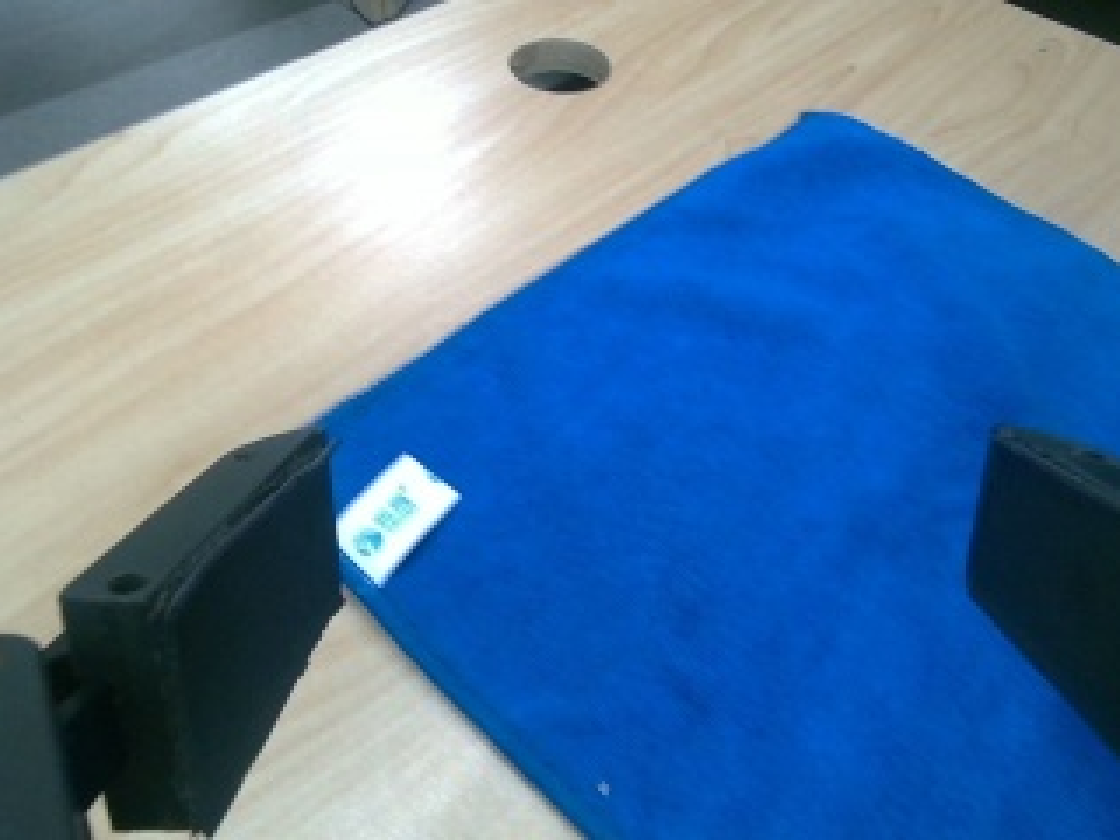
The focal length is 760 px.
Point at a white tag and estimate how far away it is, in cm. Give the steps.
Location: (407, 498)
Edges: (354, 559), (427, 474)
Apparent span = sqrt((427 - 354)^2 + (559 - 474)^2) = 112 px
Physical span: about 3.2 cm
Depth = focal length * physical span / apparent span = 760 * 3.2 / 112 = 21.7 cm
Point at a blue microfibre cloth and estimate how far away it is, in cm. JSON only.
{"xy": [680, 603], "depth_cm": 20.5}
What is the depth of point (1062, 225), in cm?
31.6
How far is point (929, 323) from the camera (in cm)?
27.4
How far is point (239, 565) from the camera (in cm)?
7.1
